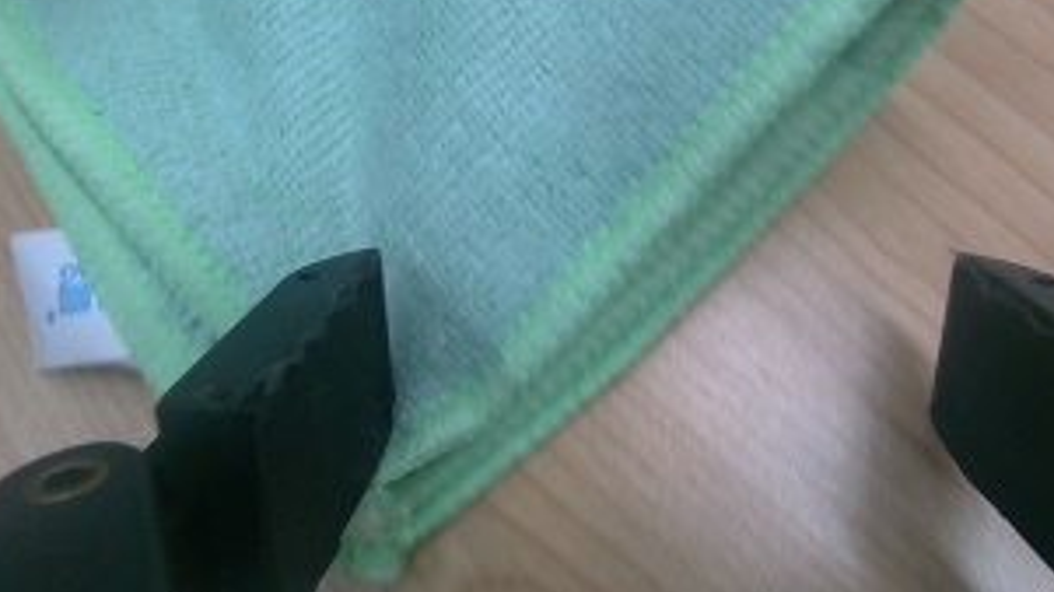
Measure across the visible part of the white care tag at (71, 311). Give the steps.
Real span ≈ 2.0 cm
Endpoints: (53, 229), (84, 366)
Span in pixels = √((84 - 53)² + (366 - 229)²) = 140 px
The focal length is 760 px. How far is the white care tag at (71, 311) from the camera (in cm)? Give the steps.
Depth = focal length · real span / span in pixels = 760 · 2.0 / 140 = 10.9 cm
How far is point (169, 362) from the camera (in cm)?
9.4
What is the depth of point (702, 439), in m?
0.106
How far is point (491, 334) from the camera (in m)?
0.088
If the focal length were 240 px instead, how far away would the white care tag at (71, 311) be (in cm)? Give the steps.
Depth = focal length · real span / span in pixels = 240 · 2.0 / 140 = 3.4 cm
